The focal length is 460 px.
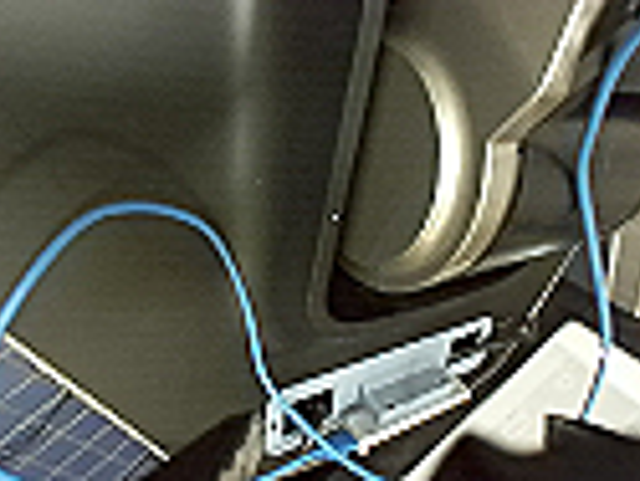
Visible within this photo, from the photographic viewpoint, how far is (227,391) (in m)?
0.258

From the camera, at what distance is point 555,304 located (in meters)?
0.855

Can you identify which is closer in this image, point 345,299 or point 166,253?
point 166,253

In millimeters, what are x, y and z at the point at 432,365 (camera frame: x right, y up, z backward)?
(88, -99, -359)

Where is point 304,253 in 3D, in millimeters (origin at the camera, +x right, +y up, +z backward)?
(-7, -6, -223)

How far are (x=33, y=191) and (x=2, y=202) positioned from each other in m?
0.011

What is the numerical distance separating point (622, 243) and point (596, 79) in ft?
4.732

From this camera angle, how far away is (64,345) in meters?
0.193

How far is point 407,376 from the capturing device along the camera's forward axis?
0.343 metres

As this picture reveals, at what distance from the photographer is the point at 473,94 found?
0.534 feet

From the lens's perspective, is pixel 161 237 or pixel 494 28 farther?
pixel 161 237

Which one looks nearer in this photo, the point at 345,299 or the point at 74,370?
the point at 74,370

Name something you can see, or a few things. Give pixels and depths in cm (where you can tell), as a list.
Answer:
- dark robot casing (120, 130): 17.8 cm
- looped blue cable (125, 212)

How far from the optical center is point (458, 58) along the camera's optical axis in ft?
0.542

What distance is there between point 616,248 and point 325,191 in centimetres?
146.0

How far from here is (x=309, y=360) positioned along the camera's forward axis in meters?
0.283

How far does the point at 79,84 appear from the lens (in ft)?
0.542
